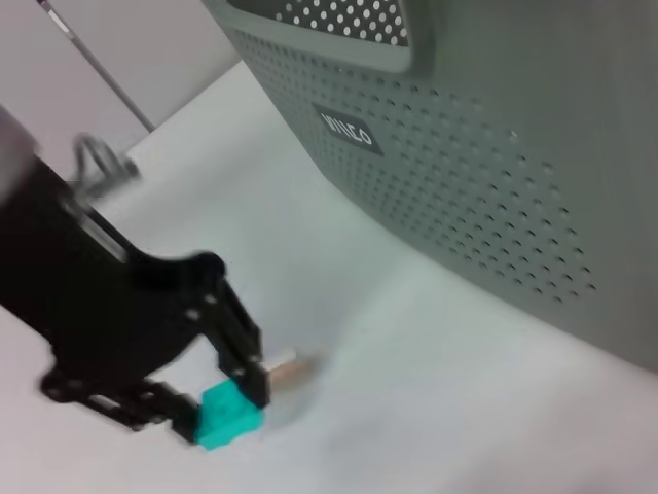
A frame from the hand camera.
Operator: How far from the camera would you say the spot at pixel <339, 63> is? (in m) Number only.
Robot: 0.246
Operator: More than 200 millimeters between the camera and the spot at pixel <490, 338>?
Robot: yes
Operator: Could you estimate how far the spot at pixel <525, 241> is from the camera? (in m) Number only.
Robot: 0.239
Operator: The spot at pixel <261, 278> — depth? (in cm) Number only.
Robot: 43.0
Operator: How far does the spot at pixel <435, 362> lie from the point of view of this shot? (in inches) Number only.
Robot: 12.4
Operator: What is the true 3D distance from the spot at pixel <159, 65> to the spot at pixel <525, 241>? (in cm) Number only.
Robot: 55.4
